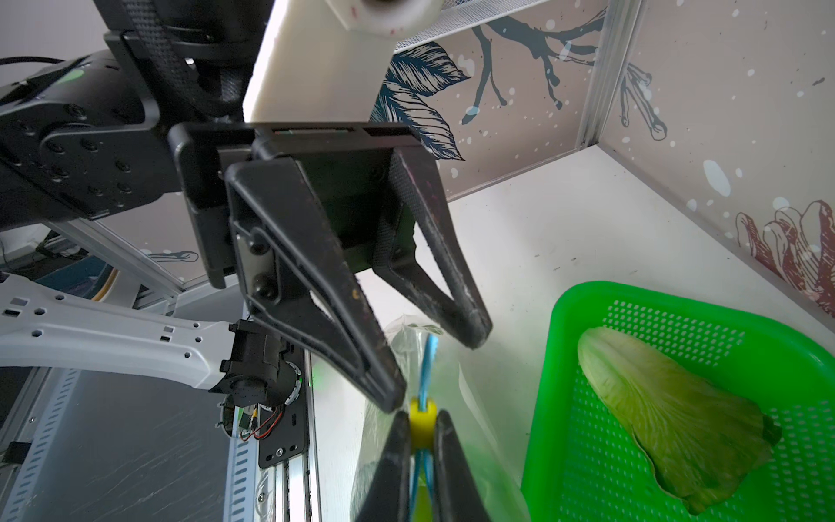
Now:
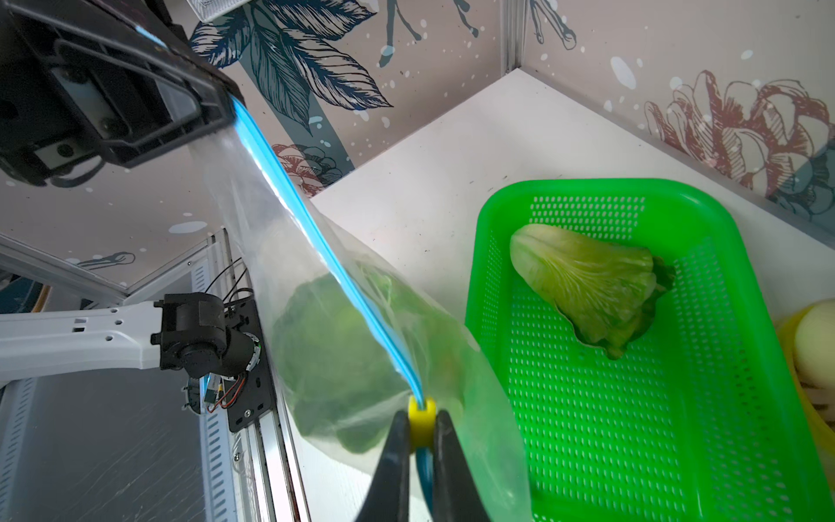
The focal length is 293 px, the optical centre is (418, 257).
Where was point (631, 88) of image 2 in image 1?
[723, 195]
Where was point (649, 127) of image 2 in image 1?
[738, 238]
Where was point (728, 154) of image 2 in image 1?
[834, 292]
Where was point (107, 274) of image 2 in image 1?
[170, 267]
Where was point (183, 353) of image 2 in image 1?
[238, 385]
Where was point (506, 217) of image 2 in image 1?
[581, 313]
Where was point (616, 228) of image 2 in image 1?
[701, 352]
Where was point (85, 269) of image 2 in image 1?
[153, 261]
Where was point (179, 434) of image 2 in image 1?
[208, 453]
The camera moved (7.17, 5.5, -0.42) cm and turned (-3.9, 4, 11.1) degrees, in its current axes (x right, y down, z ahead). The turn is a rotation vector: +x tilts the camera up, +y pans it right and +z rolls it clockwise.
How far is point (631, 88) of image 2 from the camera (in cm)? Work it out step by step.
Same point in image 1: (723, 195)
Lens distortion: small, but non-square pixels can throw off triangulation
Depth by eye ≈ 52.8 cm
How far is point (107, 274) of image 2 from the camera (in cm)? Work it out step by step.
Same point in image 1: (170, 267)
Lens distortion: small
Without the rotation = (170, 267) rotated by (3.9, -4, -11.1) degrees = (140, 300)
Shift in x = 140 − 107 = 33 px
Pixels from centre = 140 − 418 = -278 px
Depth = (focal length × move right − pixels from centre × move ahead) / shift = (293 × 7.17 − (-278) × (-0.42)) / 33 = (2100.81 − 116.76) / 33 = 1984.05 / 33 = 60.1 cm
